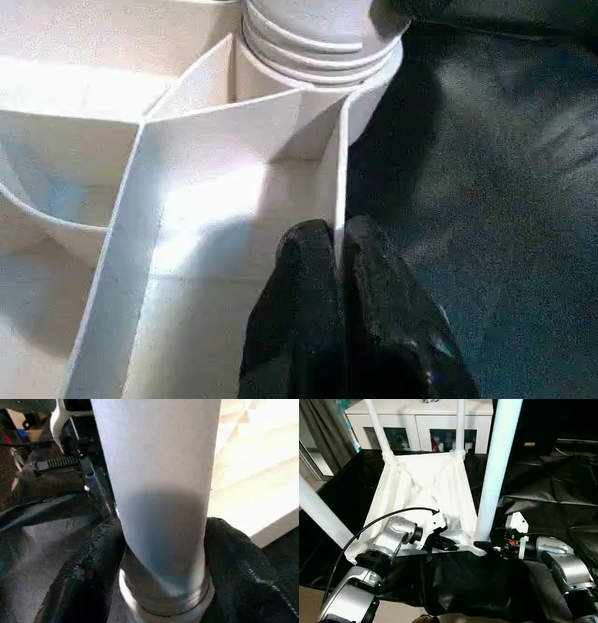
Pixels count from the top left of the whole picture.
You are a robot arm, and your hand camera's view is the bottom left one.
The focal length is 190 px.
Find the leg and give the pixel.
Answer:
(159,469)

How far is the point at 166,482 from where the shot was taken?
0.059 meters

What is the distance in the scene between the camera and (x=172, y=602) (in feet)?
0.291
